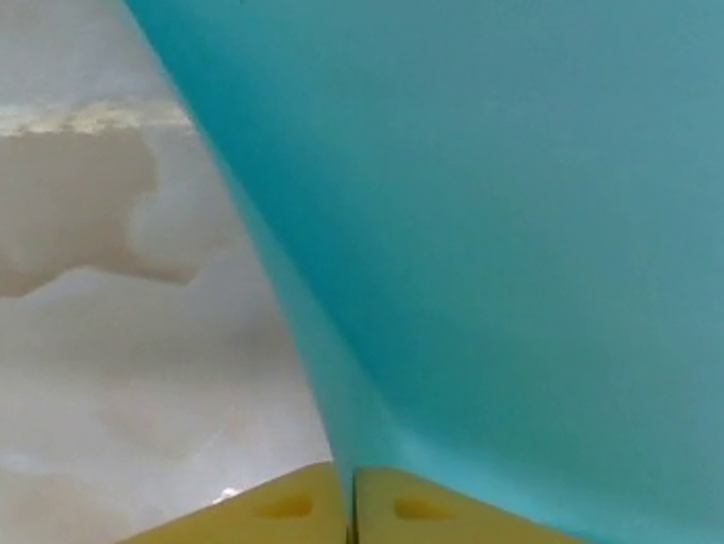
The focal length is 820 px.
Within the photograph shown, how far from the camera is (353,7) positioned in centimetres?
11.1

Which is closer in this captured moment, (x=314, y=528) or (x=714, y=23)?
(x=314, y=528)

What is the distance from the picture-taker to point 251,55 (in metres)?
0.11

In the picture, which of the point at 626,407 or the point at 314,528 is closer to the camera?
the point at 314,528

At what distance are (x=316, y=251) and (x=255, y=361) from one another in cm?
2.0

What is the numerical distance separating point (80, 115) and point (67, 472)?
5.7cm

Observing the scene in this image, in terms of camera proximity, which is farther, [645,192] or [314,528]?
[645,192]

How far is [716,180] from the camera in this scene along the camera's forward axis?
11.4 centimetres

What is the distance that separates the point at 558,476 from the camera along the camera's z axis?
0.13m

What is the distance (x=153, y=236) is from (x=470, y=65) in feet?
0.17

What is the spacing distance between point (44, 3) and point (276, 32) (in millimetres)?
34

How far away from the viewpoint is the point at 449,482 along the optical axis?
126mm

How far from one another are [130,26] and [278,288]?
44 millimetres

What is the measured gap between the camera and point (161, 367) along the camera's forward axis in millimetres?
127

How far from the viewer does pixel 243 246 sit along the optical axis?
122mm

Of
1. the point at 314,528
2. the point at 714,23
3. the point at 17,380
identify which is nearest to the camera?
the point at 314,528

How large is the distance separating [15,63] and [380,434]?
77 mm

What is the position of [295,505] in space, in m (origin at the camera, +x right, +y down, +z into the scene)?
(-0.007, 0.023, 0.083)

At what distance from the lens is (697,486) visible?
126 mm

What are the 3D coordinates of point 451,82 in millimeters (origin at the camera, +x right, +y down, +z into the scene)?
(12, -27, 113)

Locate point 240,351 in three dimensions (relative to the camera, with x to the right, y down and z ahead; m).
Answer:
(-0.018, 0.012, 0.126)

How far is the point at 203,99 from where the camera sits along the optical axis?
4.57 inches

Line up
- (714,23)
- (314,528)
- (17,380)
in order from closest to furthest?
(314,528) → (714,23) → (17,380)
